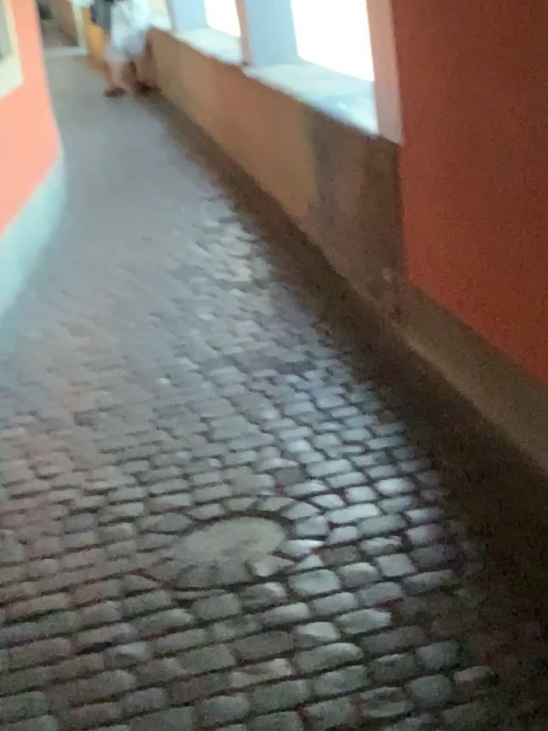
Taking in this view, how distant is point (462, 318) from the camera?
373cm

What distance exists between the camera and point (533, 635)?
2.60 m

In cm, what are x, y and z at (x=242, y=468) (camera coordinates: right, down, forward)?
(-8, 25, 354)

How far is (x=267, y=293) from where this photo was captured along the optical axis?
4.99 metres

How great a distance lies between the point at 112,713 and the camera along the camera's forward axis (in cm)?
255

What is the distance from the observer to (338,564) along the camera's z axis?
9.74ft

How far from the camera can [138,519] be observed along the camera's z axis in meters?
3.32

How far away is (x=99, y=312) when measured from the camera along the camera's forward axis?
4.99m

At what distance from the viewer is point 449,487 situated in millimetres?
3264

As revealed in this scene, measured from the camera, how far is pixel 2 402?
13.8ft

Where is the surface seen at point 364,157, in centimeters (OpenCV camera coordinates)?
(29, -68, 446)
